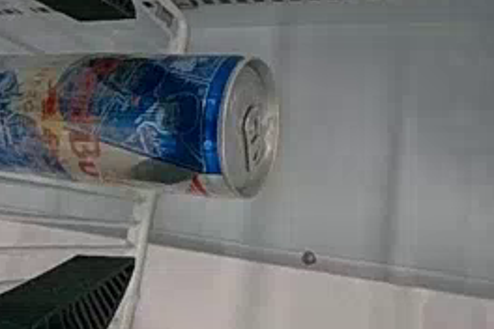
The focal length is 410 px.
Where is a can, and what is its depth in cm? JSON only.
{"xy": [148, 122], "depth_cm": 13.2}
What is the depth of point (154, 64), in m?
0.141
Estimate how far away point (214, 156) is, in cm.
12.7
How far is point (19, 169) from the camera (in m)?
0.164
